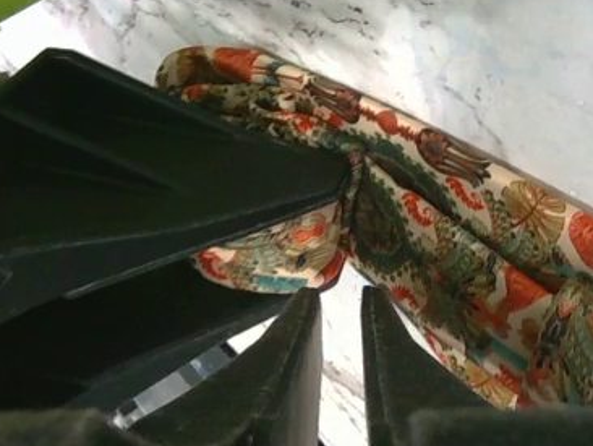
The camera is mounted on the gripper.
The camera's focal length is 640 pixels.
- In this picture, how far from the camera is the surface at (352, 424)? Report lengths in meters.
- 0.273 m
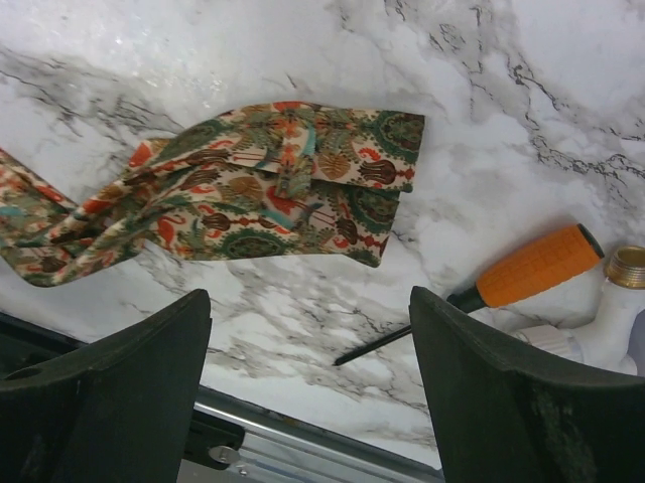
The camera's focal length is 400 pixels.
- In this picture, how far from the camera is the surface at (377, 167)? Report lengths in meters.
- 0.176 m
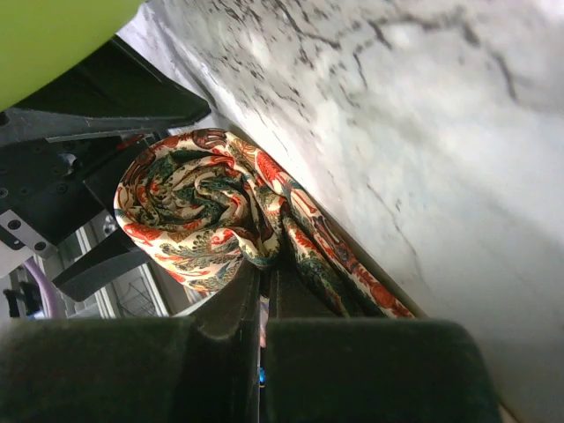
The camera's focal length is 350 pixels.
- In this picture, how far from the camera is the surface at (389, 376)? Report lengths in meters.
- 0.031 m
